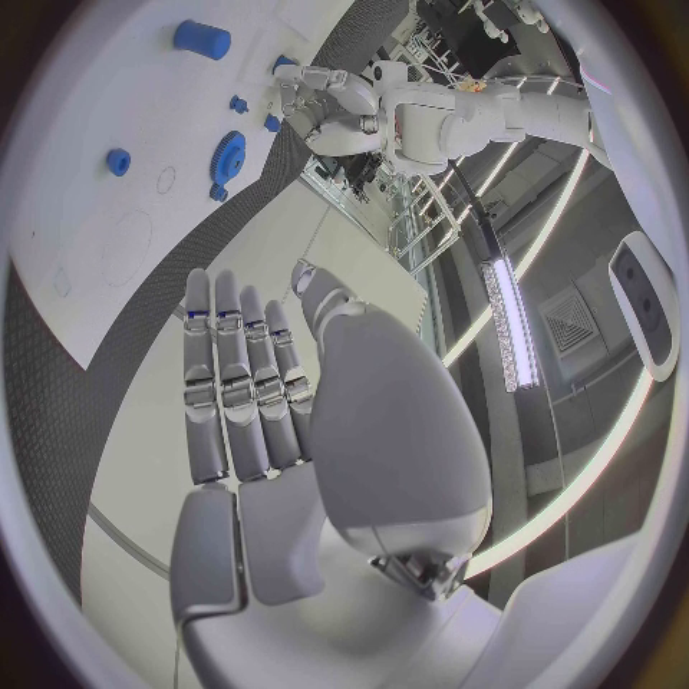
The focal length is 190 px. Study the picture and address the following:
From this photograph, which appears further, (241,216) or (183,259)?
(241,216)

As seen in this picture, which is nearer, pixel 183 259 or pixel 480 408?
pixel 183 259

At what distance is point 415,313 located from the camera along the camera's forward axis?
1.47 meters

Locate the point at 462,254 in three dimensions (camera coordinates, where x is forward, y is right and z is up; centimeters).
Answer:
(270.8, 205.1, 119.7)

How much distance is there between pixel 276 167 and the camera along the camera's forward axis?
0.40 m

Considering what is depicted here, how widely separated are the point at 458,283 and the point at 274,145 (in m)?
3.16

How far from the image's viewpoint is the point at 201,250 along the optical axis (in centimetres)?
29.1

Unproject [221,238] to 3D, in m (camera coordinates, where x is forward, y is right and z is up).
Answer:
(0.361, -0.261, 0.188)

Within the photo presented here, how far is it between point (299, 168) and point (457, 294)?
9.290 feet

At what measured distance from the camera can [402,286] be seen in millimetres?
1373

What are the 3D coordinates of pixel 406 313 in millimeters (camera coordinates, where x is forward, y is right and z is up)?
(1440, 523, 193)

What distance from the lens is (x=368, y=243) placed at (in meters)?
1.23

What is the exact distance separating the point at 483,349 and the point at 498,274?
197.4 centimetres

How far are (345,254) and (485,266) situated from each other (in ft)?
2.77

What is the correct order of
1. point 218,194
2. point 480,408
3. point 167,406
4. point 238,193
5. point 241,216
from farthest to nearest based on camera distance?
point 480,408 → point 167,406 → point 241,216 → point 238,193 → point 218,194

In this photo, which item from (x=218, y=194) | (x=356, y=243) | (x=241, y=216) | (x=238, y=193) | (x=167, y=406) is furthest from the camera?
(x=356, y=243)

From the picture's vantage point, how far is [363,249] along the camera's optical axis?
48.48 inches

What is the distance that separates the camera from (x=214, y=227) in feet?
0.96

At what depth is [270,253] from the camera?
3.417 ft

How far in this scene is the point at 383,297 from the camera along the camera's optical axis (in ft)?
4.41

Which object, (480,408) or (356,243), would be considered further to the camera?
(480,408)

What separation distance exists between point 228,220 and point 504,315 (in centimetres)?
81.5

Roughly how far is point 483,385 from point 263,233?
8.306ft
